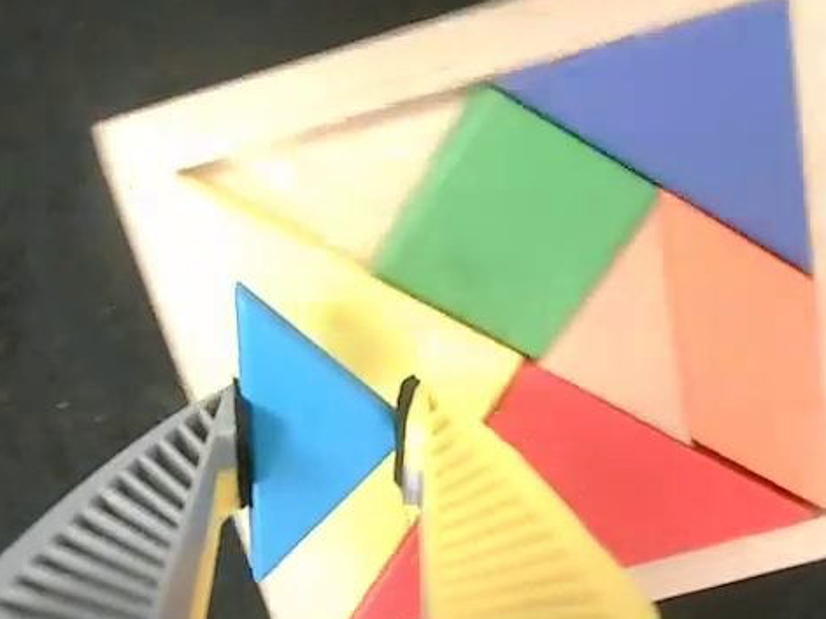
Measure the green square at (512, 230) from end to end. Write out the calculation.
Actual size: about 3.6 cm
Opposite edges: (459, 318), (570, 135)
Size in the image = sqrt((570 - 459)^2 + (318 - 135)^2) = 214 px
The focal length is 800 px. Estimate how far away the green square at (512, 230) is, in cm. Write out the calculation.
Distance from the camera = focal length * actual size / size in the image = 800 * 3.6 / 214 = 13.5 cm
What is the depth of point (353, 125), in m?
0.134
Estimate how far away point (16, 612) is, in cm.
8.1
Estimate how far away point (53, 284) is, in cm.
14.1
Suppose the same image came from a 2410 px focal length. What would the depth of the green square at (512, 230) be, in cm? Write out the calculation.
Distance from the camera = focal length * actual size / size in the image = 2410 * 3.6 / 214 = 40.5 cm
